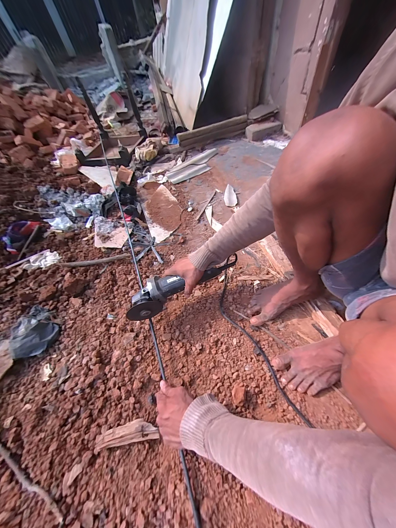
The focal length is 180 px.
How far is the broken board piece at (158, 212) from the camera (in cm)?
91.6
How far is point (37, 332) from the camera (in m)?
0.54
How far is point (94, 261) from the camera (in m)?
0.72
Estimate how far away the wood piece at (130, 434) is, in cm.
42.2
